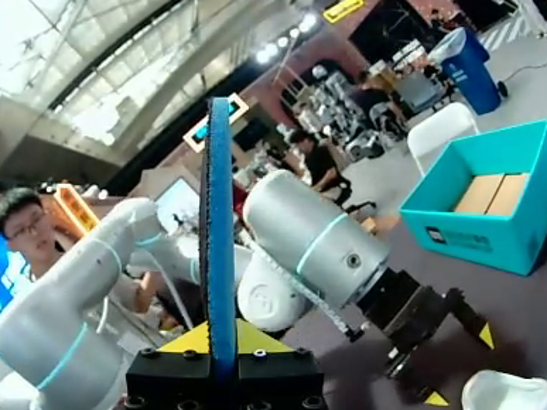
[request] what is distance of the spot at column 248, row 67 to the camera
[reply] 22.7 feet
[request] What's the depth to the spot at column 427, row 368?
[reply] 1.4 feet
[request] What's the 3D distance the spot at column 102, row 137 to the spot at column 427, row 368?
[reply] 23.9 feet
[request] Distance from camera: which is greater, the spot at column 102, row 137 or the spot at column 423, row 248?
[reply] the spot at column 102, row 137
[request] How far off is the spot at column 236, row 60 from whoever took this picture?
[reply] 22.2 feet
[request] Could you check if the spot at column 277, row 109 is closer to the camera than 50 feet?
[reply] yes
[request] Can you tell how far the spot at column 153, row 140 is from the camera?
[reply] 22.9 feet
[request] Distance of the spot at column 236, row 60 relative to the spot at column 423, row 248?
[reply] 23.6 feet
